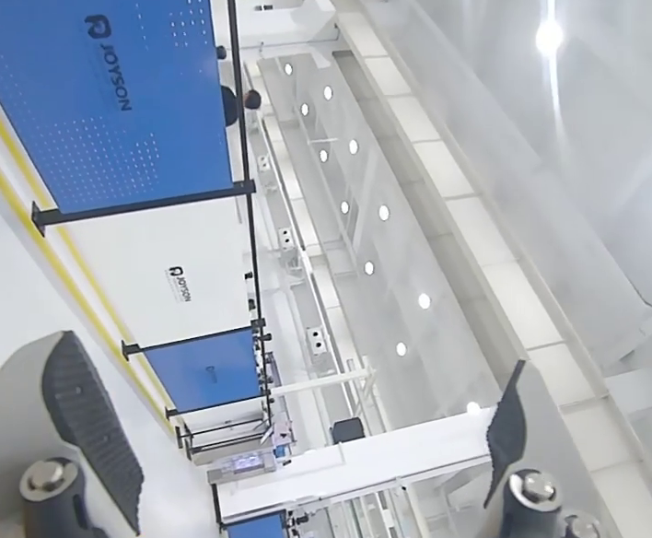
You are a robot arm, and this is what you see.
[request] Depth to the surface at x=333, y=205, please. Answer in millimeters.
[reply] 10246 millimeters.
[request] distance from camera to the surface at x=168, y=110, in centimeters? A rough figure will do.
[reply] The surface at x=168, y=110 sits about 207 centimeters away.
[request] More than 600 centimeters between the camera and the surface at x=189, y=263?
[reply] No
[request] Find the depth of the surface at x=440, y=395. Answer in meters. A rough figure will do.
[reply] The surface at x=440, y=395 sits about 8.46 meters away.
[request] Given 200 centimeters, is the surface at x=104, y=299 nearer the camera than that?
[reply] No
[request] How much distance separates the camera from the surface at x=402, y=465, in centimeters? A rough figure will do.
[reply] 661 centimeters from the camera.
